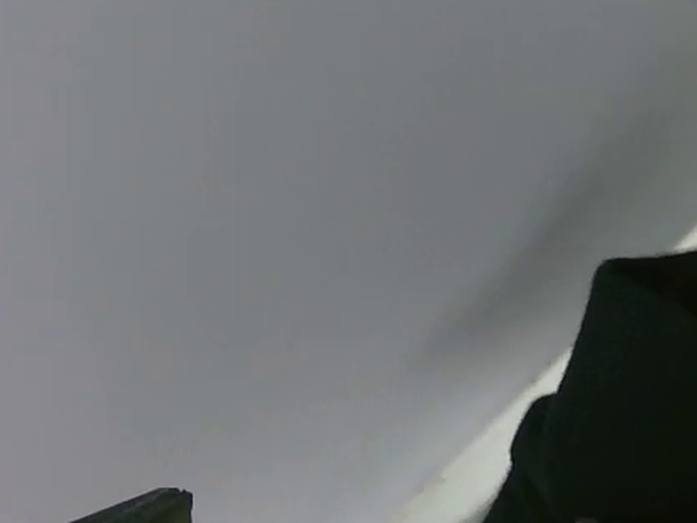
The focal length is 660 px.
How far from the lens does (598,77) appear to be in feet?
0.54

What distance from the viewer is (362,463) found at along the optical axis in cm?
26.2

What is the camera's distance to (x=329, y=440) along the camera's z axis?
0.25m

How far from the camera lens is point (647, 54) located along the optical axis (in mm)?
160

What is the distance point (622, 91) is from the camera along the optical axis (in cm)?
16.7

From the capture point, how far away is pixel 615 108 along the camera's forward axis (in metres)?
0.17

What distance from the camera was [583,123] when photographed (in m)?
0.17
